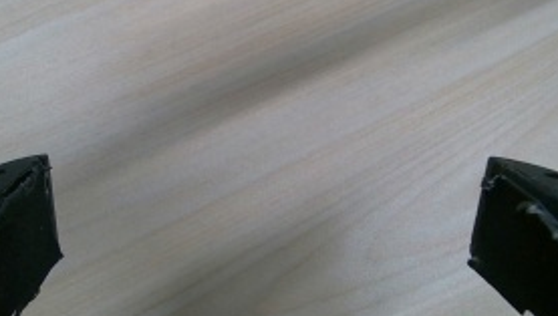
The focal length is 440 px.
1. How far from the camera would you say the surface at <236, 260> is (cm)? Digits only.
14.0
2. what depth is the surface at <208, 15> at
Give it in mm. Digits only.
152
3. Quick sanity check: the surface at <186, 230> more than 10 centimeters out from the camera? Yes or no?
Yes
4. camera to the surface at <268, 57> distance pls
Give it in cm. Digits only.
15.3
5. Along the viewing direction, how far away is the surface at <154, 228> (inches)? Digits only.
5.4
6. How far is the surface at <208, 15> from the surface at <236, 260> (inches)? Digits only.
3.4
